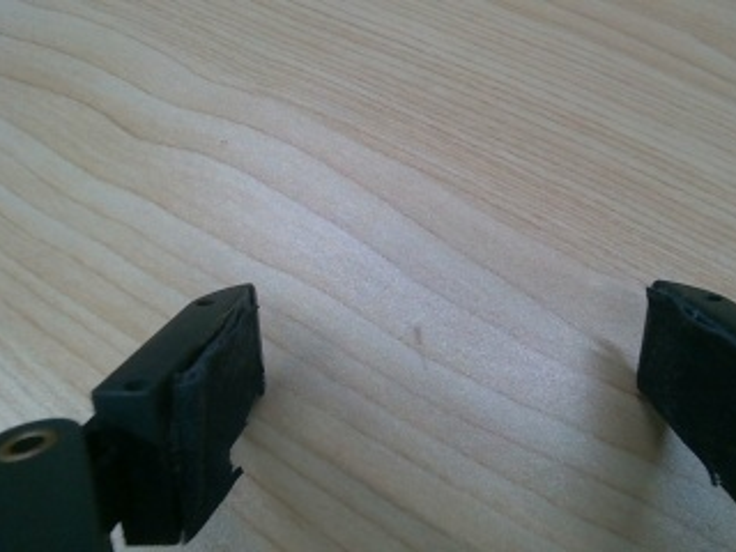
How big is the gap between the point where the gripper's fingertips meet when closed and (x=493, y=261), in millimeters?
16

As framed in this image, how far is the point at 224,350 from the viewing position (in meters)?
0.073

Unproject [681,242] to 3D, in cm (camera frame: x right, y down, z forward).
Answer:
(7.6, -0.8, 11.5)

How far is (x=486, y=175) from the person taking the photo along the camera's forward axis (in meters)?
0.128

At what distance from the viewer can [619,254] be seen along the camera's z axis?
0.114 meters

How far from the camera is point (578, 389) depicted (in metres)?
0.100

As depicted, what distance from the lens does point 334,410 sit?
4.00 inches

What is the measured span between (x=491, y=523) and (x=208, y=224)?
9.2cm

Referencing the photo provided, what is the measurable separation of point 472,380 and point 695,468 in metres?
0.046

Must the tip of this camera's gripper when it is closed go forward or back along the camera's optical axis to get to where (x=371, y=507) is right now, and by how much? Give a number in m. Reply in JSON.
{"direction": "back", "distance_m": 0.019}

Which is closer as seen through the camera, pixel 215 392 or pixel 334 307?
pixel 215 392

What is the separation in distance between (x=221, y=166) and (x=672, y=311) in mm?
110

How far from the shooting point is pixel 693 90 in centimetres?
13.9

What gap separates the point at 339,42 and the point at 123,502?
0.457 feet

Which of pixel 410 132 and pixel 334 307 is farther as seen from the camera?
pixel 410 132

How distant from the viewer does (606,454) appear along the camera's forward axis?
93 mm

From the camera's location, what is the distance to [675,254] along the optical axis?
0.113 meters

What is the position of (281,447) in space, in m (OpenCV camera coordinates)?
(-0.017, 0.033, 0.099)

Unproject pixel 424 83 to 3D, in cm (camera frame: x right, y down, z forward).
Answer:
(1.7, -5.6, 14.6)

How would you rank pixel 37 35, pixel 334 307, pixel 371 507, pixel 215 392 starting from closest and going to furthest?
pixel 215 392 < pixel 371 507 < pixel 334 307 < pixel 37 35

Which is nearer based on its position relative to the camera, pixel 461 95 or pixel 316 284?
pixel 316 284

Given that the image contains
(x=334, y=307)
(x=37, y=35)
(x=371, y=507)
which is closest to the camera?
(x=371, y=507)

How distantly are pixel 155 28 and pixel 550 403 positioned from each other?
162 mm

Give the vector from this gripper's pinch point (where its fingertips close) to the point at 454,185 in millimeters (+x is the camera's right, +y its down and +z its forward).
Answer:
(4, -30, 16)

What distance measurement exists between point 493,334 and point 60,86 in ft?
0.469

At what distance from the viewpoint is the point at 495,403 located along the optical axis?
3.93 inches

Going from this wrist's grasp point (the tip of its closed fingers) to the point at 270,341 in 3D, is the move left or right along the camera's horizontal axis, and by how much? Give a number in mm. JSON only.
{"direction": "left", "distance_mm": 39}
